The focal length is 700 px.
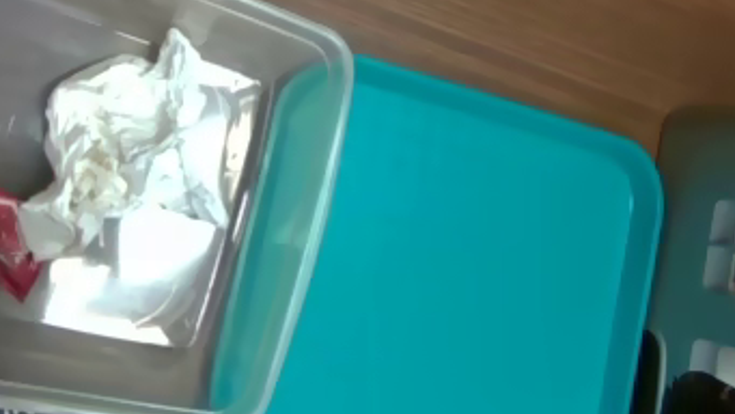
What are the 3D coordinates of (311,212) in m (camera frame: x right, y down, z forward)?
(-0.026, 0.002, 0.320)

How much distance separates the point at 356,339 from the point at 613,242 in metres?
0.210

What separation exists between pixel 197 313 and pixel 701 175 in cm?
36.0

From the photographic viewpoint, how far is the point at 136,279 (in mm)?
375

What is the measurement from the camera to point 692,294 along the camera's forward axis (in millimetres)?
499

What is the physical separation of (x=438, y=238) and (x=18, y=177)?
0.833 feet

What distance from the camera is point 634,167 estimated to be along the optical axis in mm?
516

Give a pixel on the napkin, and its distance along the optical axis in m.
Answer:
[145,149], 0.333 m

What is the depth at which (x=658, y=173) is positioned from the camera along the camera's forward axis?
0.516 metres

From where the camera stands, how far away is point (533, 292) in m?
0.496

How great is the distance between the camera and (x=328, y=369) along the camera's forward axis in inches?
17.10

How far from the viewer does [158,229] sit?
1.227 ft

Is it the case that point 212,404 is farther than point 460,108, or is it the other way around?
point 460,108

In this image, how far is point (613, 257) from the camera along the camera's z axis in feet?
1.717

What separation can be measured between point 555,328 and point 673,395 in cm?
42.0

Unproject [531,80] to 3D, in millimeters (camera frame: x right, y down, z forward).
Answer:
(114, -89, 490)

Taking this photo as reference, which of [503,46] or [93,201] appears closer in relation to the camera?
[93,201]

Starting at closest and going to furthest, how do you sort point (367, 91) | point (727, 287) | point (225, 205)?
point (225, 205) < point (367, 91) < point (727, 287)
